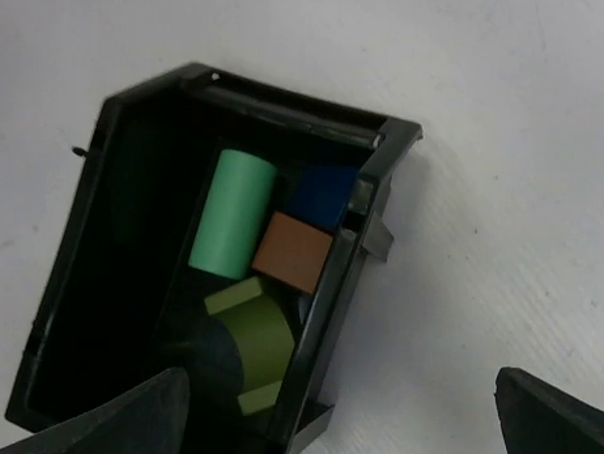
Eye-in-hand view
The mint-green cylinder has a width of 29 millimetres.
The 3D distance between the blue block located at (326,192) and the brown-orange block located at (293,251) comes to 34 millimetres.
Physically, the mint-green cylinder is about 61 millimetres in length.
